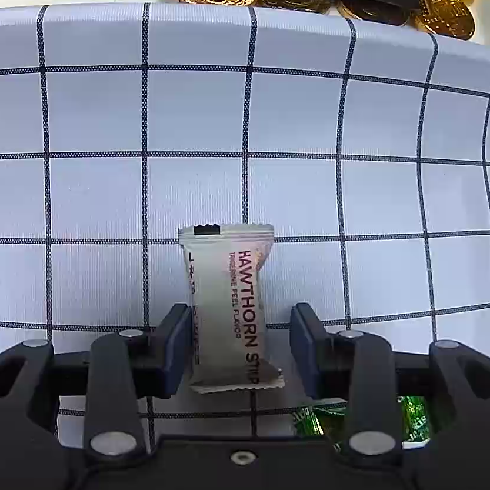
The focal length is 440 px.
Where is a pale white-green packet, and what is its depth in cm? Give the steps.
Location: (226, 256)
Edge pixels: (225, 225), (237, 389)
Apparent span = sqrt((237 - 225)^2 + (389 - 225)^2) = 164 px
Real span: about 6.2 cm
Distance from the camera = focal length * real span / apparent span = 440 * 6.2 / 164 = 16.6 cm
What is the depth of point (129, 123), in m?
0.167
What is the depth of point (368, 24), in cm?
16.6
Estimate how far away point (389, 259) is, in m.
0.182
